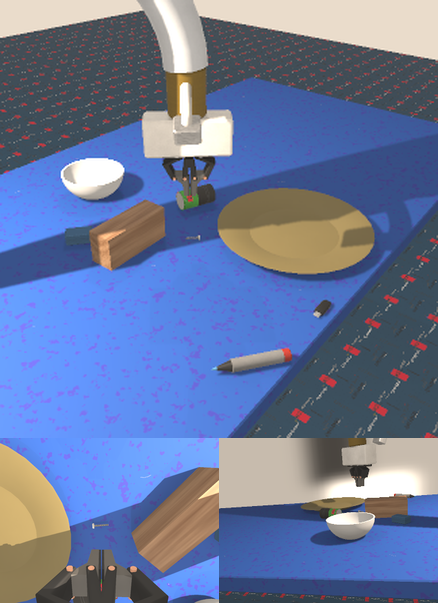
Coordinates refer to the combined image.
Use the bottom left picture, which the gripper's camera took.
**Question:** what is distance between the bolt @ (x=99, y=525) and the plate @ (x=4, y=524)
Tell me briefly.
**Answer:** Somewhere around 13.4 centimeters.

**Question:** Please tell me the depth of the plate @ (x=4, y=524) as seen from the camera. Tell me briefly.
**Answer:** Somewhere near 21.4 centimeters.

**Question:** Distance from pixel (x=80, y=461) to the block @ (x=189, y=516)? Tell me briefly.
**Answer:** Just about 13.7 centimeters.

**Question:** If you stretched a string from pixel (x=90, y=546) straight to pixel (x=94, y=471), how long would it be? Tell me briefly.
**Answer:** About 10.7 centimeters apart.

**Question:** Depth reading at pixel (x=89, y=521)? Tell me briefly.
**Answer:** That's 21.9 centimeters.

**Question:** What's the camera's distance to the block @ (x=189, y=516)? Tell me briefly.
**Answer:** 16.4 centimeters, roughly.

